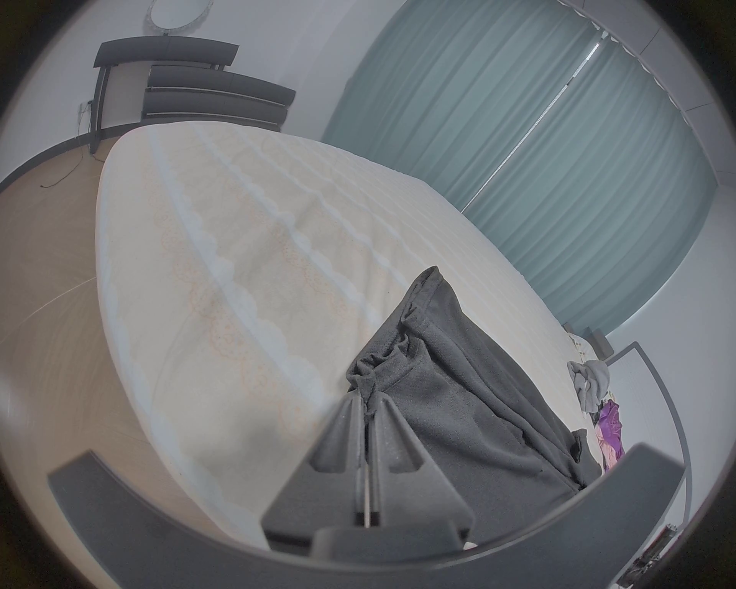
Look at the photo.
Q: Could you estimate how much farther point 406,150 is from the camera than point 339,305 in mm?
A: 1306 millimetres
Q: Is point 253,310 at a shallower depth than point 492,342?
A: yep
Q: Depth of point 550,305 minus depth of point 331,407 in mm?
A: 1182 millimetres
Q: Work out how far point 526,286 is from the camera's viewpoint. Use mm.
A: 854 millimetres
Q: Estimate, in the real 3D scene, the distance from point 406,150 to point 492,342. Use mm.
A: 1798 millimetres
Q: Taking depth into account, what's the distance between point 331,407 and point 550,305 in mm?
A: 1938 millimetres
